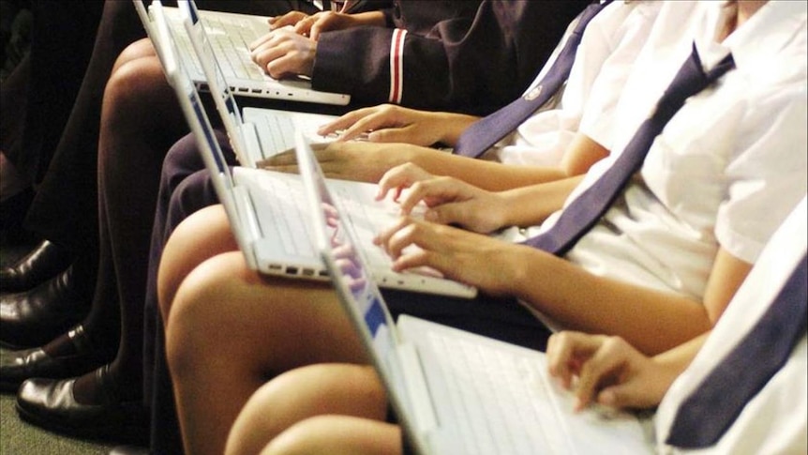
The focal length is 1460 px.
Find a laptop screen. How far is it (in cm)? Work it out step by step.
Location: (342, 246)
Endpoints: (295, 133), (385, 343)
Apparent size = √((385 − 295)² + (343 − 133)²) = 228 px
Actual size ≈ 26.5 cm
Distance from the camera = focal length × actual size ÷ apparent size = 1460 × 26.5 ÷ 228 = 169.7 cm
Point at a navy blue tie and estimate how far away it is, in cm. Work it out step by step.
Location: (626, 159)
Endpoints: (547, 250), (727, 55)
Apparent size = √((727 − 547)² + (250 − 55)²) = 265 px
Actual size ≈ 36.3 cm
Distance from the camera = focal length × actual size ÷ apparent size = 1460 × 36.3 ÷ 265 = 200.0 cm
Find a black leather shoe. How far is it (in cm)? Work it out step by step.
Location: (82, 417)
Endpoints: (17, 396), (148, 425)
Apparent size = √((148 − 17)² + (425 − 396)²) = 134 px
Actual size ≈ 23.2 cm
Distance from the camera = focal length × actual size ÷ apparent size = 1460 × 23.2 ÷ 134 = 252.8 cm
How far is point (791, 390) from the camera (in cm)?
167.7
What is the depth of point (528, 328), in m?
1.947
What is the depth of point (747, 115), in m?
1.819
